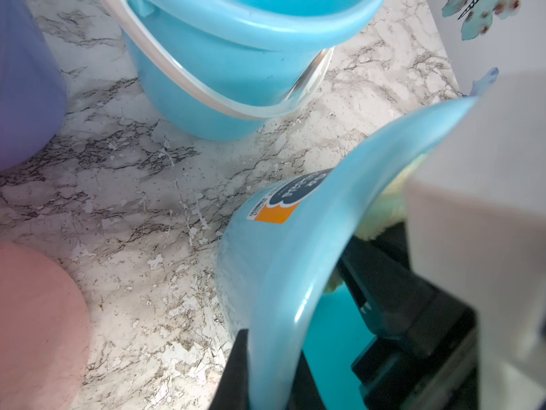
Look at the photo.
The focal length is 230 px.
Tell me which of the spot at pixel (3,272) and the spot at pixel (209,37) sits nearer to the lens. spot at pixel (209,37)
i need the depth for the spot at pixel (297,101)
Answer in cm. 18.2
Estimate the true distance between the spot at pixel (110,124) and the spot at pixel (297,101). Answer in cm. 20.1
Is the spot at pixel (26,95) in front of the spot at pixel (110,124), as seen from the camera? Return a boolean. True
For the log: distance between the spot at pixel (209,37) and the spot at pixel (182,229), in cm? 18.0
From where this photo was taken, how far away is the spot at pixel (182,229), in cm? 24.7
